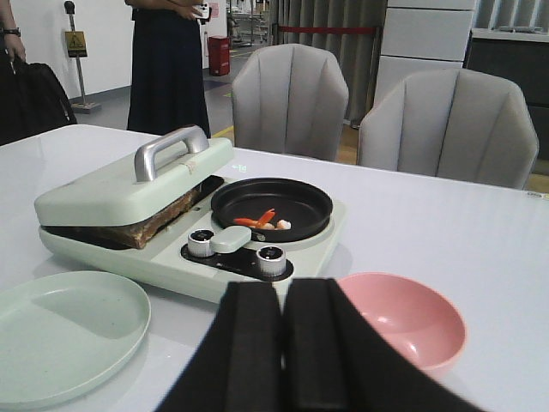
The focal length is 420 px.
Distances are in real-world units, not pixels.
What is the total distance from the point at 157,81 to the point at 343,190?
1768mm

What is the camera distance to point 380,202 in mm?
761

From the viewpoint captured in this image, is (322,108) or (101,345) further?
(322,108)

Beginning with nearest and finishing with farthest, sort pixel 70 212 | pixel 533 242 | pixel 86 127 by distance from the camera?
pixel 70 212 < pixel 533 242 < pixel 86 127

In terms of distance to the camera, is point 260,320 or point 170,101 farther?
point 170,101

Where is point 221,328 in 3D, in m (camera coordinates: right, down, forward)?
(-0.011, 0.028, 0.090)

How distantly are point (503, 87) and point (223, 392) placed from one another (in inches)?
52.81

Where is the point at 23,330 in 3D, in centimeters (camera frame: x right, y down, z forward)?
(-25.5, 13.8, 43.8)

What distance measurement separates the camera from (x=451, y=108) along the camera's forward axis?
1.272 metres

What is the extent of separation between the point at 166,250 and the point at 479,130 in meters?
1.051

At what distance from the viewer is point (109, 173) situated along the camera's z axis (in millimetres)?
553

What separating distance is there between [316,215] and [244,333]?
497mm

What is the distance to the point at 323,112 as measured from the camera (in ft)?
5.730

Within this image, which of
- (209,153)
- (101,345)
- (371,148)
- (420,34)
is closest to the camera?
(101,345)

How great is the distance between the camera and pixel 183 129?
55.6 centimetres

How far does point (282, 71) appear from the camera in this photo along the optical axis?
180.1cm

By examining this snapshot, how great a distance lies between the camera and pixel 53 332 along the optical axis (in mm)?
437

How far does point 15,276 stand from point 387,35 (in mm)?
3032

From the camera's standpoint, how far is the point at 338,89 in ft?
5.525

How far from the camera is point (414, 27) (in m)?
2.936

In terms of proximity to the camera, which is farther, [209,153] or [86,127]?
[86,127]

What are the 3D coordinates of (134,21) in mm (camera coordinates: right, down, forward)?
(-734, -927, 2267)

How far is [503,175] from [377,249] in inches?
28.56
